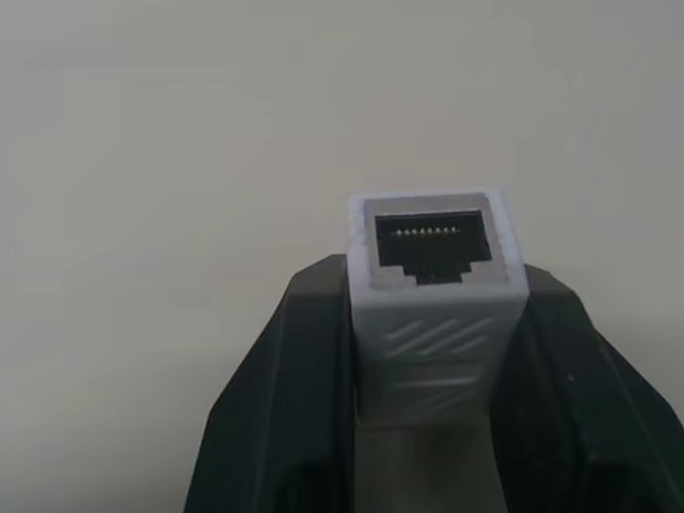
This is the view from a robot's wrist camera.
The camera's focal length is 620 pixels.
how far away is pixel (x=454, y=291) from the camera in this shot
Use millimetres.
Maybe 72 millimetres.
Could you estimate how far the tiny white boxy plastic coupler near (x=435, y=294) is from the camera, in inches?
That's 2.8 inches.
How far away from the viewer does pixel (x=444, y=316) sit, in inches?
The depth is 2.9 inches.
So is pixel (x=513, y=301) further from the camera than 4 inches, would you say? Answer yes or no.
No
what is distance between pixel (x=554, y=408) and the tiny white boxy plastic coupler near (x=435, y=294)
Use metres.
Around 0.018 metres.
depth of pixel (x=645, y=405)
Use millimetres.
I'd estimate 63 millimetres.
